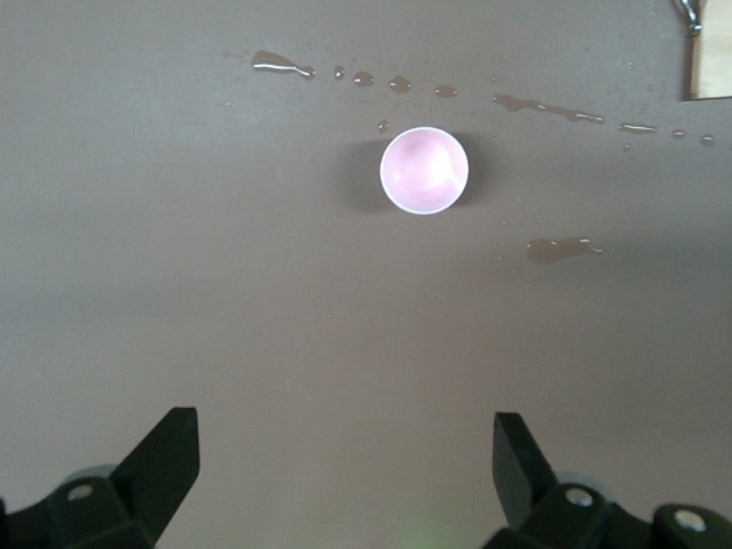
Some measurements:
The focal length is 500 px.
Question: How far forward along the tool axis does the pink cup at [424, 166] sit relative to the gripper's fingertips, in m? Round it.
Answer: 0.34 m

Question: Operator question: is the pink cup at [424, 166] to the gripper's left in this view?
Answer: Nope

